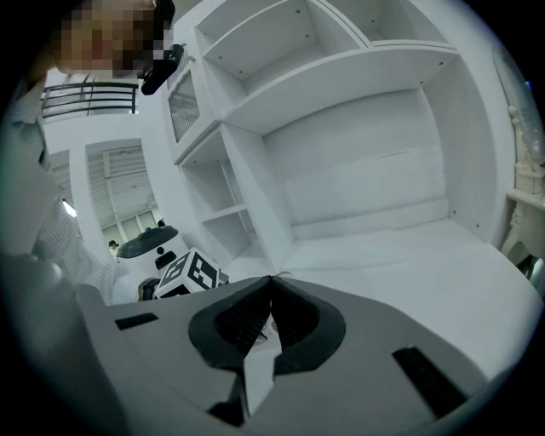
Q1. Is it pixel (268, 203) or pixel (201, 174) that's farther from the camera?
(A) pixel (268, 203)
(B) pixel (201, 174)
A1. (B) pixel (201, 174)

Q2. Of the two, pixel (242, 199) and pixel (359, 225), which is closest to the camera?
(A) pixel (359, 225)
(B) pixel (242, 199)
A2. (A) pixel (359, 225)

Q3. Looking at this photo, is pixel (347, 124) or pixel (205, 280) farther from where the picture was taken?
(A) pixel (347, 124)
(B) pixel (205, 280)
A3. (A) pixel (347, 124)

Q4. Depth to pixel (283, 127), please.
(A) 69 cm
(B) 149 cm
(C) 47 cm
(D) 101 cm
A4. (C) 47 cm

